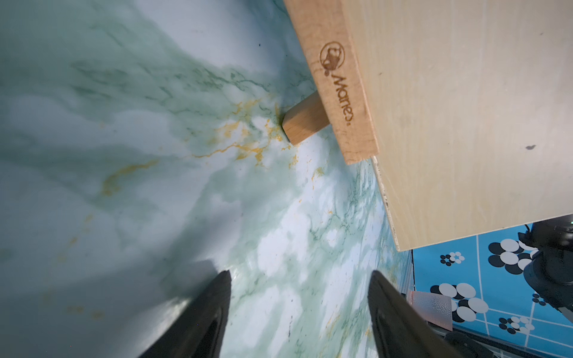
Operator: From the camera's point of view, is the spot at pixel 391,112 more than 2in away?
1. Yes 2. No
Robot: 1. Yes
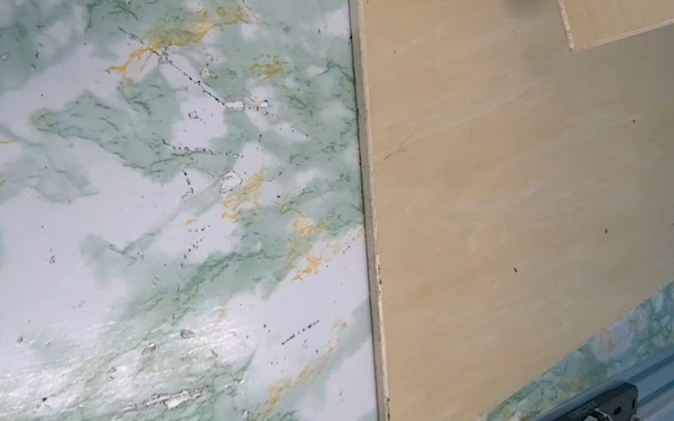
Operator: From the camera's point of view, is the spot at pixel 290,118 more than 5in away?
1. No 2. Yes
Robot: 2. Yes
